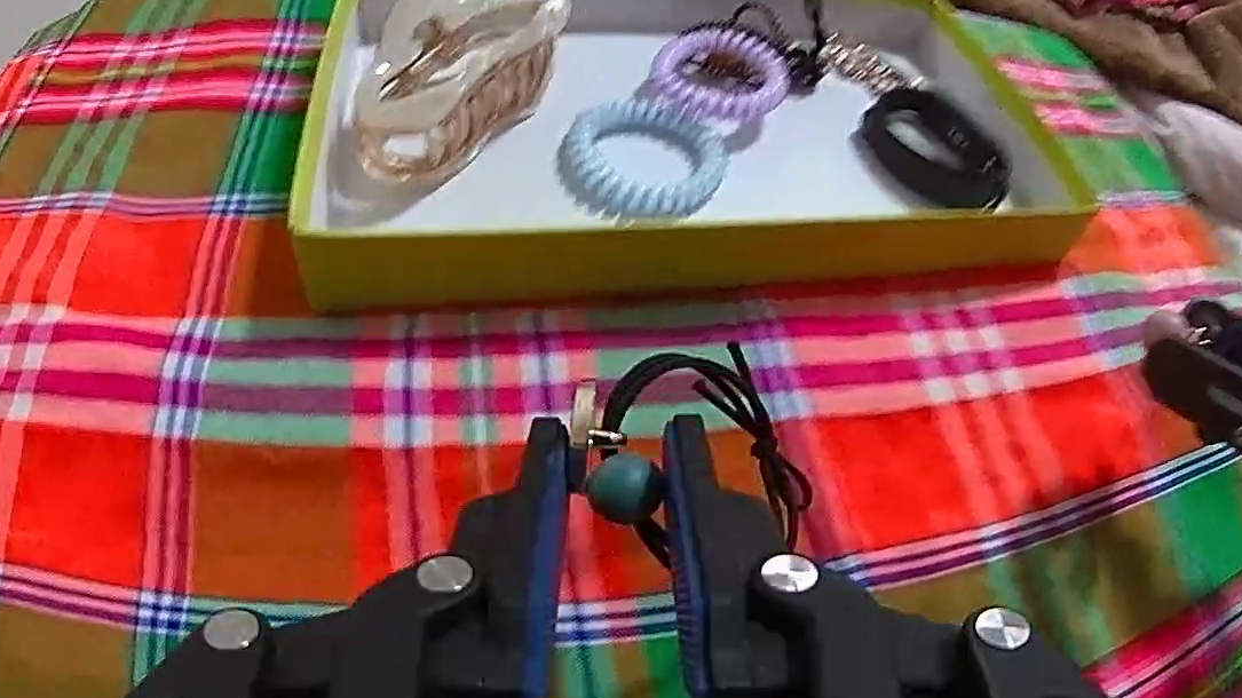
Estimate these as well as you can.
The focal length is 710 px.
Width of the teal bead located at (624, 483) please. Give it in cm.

Around 1.2 centimeters, I'd say.

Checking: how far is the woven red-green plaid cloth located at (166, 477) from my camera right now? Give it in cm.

Roughly 14.8 centimeters.

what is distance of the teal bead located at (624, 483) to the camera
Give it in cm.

About 11.2 centimeters.

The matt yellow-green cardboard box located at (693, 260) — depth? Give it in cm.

Looks like 19.8 centimeters.

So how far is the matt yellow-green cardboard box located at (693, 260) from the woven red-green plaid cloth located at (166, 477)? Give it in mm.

156 millimeters or so.

